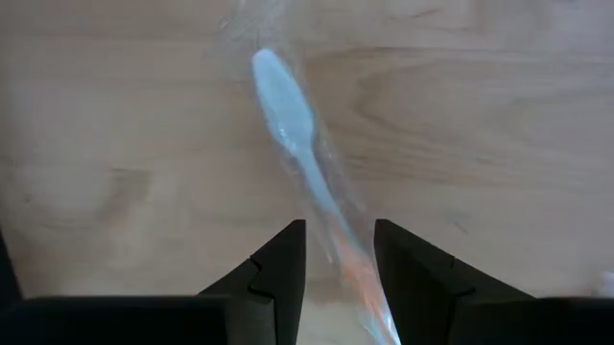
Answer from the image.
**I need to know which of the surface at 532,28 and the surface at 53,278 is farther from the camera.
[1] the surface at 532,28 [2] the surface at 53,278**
[2]

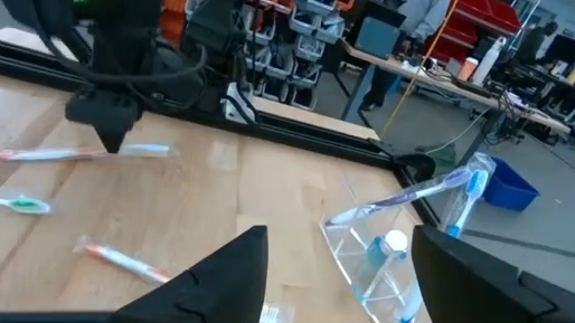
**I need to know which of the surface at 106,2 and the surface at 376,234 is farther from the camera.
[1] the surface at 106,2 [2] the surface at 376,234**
[2]

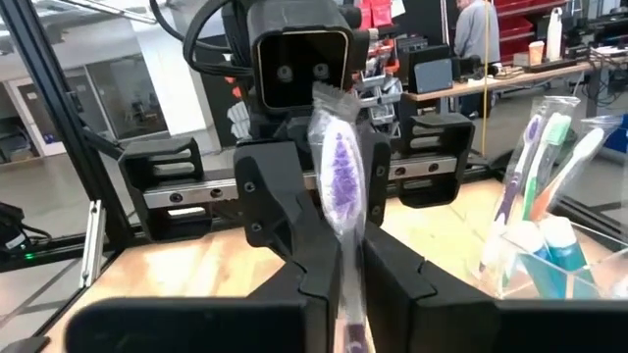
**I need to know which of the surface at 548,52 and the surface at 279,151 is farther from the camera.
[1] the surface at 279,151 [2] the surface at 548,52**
[2]

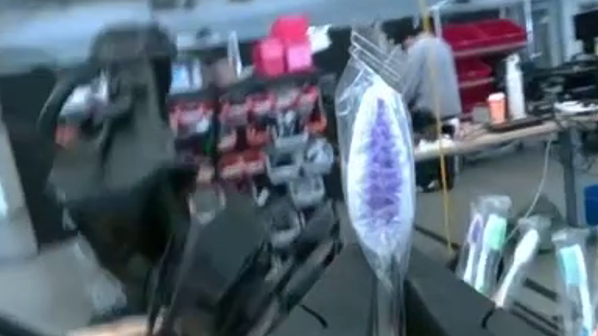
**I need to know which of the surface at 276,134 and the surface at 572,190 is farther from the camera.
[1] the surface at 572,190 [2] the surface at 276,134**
[1]

